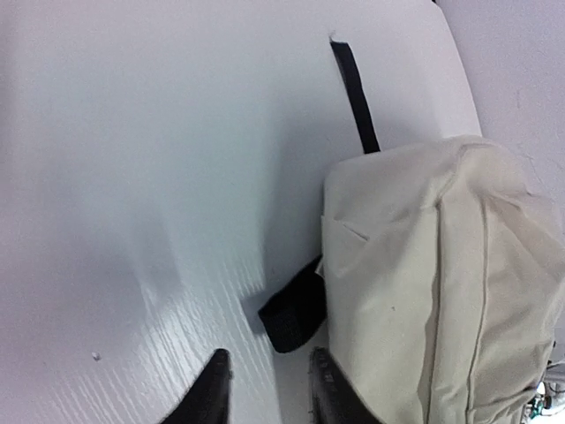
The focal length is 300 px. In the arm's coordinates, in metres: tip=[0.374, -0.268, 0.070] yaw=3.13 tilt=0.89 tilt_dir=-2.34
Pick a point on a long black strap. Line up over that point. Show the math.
Long black strap: at (357, 97)
Going straight down, the gripper lands at: (192, 321)
Error right in the image ≈ 0.141 m
Error up in the image ≈ 0.170 m
Image right, in the arm's axes = (cos(yaw), sin(yaw)) = (cos(3.13), sin(3.13)) = (-1.000, 0.012)
Image up, in the arm's axes = (-sin(yaw), cos(yaw)) = (-0.012, -1.000)
Move = error right × image right + error up × image up = 0.141 × (-1.000, 0.012) + 0.170 × (-0.012, -1.000) = (-0.143, -0.168) m
Target = tip + move = (0.374, -0.268) + (-0.143, -0.168) = (0.231, -0.436) m
Length of the move = √((-0.143)² + (-0.168)²) = 0.221 m
Lined up already (within 0.02 m)? 0.221 ≥ 0.02, so no
